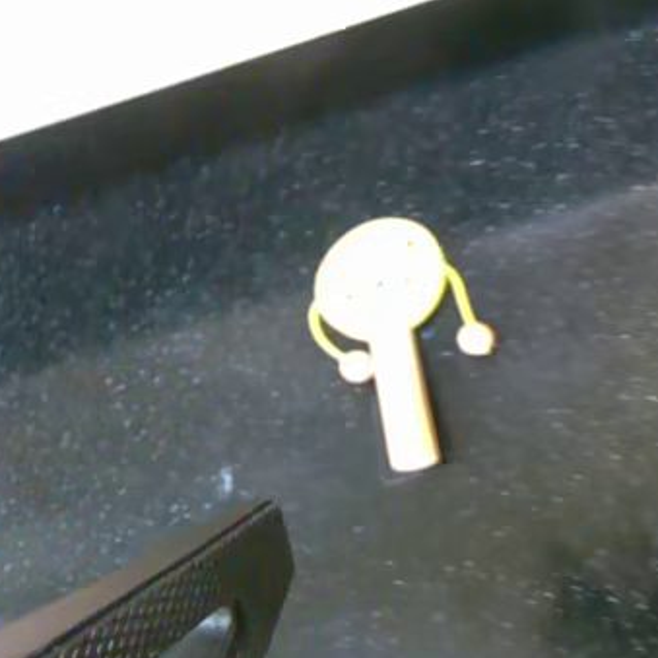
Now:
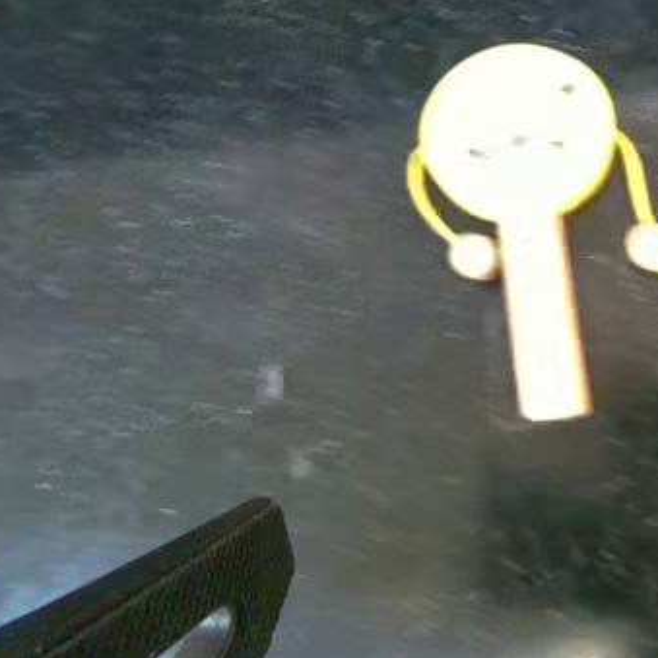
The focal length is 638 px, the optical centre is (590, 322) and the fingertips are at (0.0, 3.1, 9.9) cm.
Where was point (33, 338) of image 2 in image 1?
[54, 479]
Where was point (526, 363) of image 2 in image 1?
[392, 432]
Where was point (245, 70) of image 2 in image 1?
[197, 267]
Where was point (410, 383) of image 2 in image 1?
[323, 464]
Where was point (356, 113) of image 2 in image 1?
[274, 283]
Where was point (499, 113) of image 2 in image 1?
[367, 267]
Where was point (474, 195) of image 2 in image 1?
[352, 325]
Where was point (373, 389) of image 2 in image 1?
[297, 473]
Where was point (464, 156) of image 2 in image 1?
[345, 300]
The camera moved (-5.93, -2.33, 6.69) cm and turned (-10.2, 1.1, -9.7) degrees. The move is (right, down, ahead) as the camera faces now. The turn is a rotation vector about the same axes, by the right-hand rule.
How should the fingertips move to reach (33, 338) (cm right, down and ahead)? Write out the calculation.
Match in image 1: (54, 479)
Lens distortion: small
Without the rotation = (54, 479) rotated by (10.2, -1.1, 9.7) degrees = (32, 272)
Parallax in y = 272 − 338 = -66 px
Pixels from centre = 272 − 322 = -50 px
Depth = (focal length × move down − pixels from centre × move ahead) ÷ parallax = (638 × (-2.33) − (-50) × 6.69) ÷ (-66) = (-1486.54 − (-334.5)) ÷ (-66) = -1152.04 ÷ (-66) = 17.5 cm
Right of the camera = (x − centre x) × depth ÷ focal length = (33 − 590) × 17.5 ÷ 638 = -15.3 cm
Down from the camera = (y − centre y) × depth ÷ focal length = (338 − 322) × 17.5 ÷ 638 = 0.4 cm
From the fingertips = (right, down, depth) − fingertips = (-15.3, 0.4, 17.5) − (0.0, 3.1, 9.9) = (-15.3, -2.7, 7.6) cm
Between the fingers? no
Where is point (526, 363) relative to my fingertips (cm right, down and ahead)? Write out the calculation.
Match in image 1: (392, 432)
Lens distortion: small
Without the rotation = (392, 432) rotated by (10.2, -1.1, 9.7) degrees = (374, 283)
Parallax in x = 374 − 526 = -152 px
Pixels from centre = 374 − 590 = -216 px
Depth = (focal length × move right − pixels from centre × move ahead) ÷ parallax = (638 × (-5.93) − (-216) × 6.69) ÷ (-152) = (-3783.34 − (-1445.04)) ÷ (-152) = -2338.3 ÷ (-152) = 15.4 cm
Right of the camera = (x − centre x) × depth ÷ focal length = (526 − 590) × 15.4 ÷ 638 = -1.5 cm
Down from the camera = (y − centre y) × depth ÷ focal length = (363 − 322) × 15.4 ÷ 638 = 1.0 cm
From the fingertips = (right, down, depth) − fingertips = (-1.5, 1.0, 15.4) − (0.0, 3.1, 9.9) = (-1.5, -2.1, 5.5) cm
Between the fingers? no
